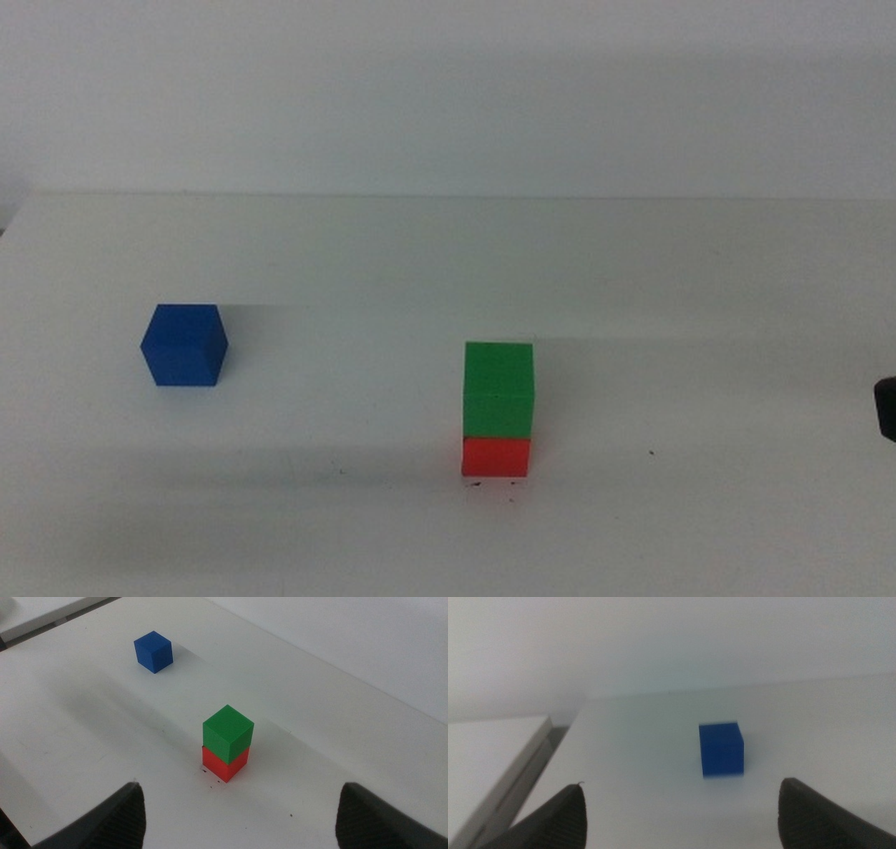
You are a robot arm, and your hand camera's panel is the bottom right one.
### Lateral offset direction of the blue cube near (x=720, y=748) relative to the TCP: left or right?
I'm going with right.

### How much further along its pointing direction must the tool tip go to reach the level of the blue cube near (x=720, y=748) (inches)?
About 9.3 in along the axis.

